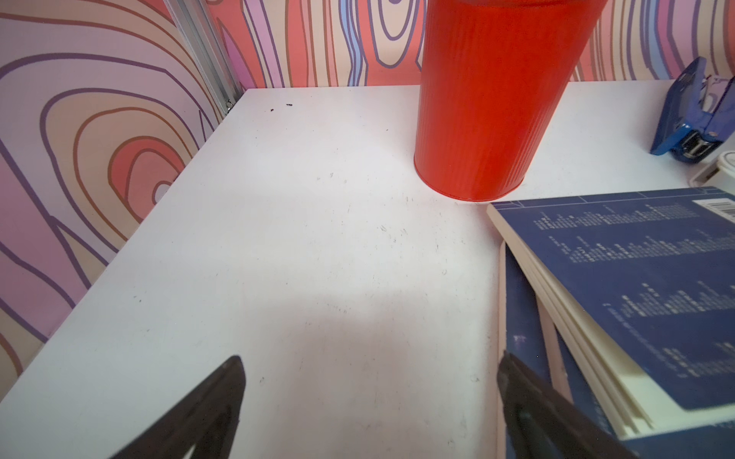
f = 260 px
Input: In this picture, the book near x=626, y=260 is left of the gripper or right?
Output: right
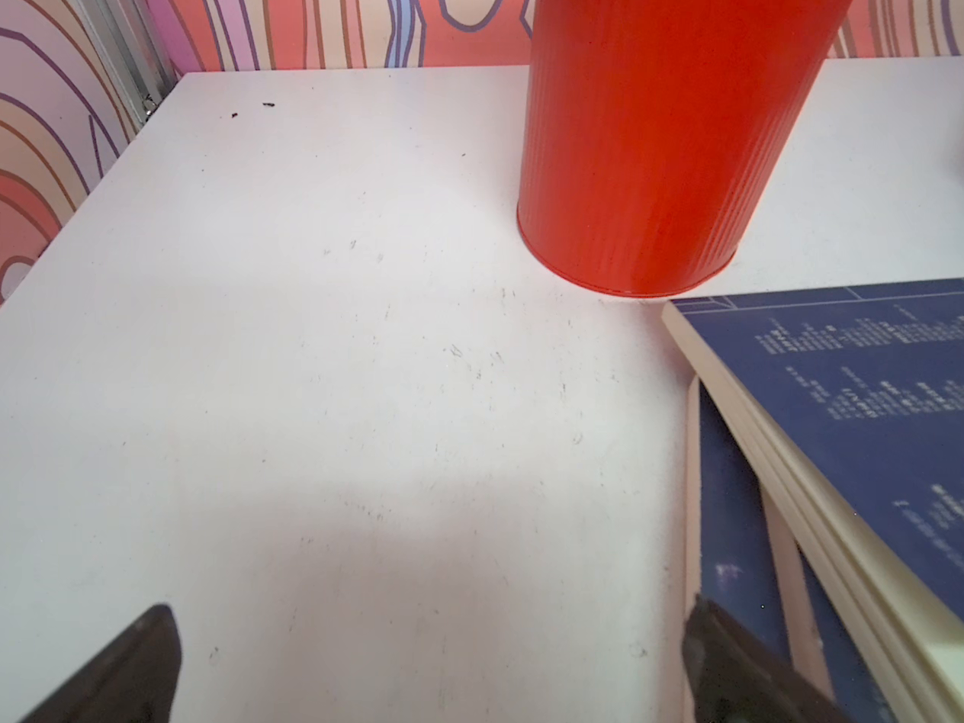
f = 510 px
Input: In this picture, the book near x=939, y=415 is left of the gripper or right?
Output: right
